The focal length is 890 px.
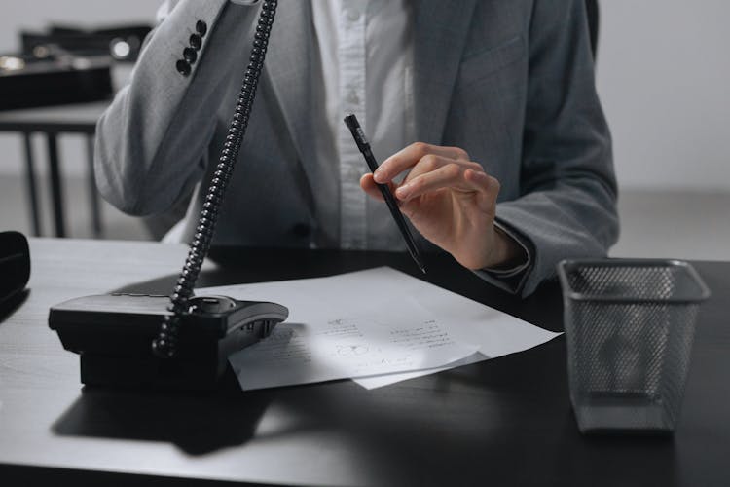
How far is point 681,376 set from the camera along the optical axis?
1.99 feet

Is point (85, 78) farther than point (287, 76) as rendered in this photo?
Yes

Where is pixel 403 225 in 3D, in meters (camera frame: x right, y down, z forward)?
(0.04, -0.02, 0.85)

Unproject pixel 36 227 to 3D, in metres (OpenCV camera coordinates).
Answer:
(-1.17, -0.06, 3.17)

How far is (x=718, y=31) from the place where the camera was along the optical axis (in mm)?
4254

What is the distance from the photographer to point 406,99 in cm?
121

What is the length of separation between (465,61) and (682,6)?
348 centimetres

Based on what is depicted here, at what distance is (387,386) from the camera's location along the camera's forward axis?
68cm

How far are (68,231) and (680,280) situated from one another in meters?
3.48

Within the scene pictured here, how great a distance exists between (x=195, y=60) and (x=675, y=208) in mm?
3489

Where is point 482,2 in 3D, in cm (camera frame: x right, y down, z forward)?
(16, -32, 120)

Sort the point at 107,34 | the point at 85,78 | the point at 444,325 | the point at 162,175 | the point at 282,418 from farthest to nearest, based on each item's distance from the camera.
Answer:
the point at 107,34
the point at 85,78
the point at 162,175
the point at 444,325
the point at 282,418

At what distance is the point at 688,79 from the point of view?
14.3 ft

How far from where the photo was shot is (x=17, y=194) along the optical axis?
4652 mm

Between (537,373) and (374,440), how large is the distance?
0.58ft

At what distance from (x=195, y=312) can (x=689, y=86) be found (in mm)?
4150

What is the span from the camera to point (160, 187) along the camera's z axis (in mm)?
1114

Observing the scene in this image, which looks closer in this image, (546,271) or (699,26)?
(546,271)

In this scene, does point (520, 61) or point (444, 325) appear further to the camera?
point (520, 61)

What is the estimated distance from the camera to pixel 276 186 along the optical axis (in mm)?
1200

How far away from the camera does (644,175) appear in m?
4.45

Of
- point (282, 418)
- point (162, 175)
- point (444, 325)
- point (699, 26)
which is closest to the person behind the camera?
point (282, 418)

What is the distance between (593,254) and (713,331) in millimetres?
227
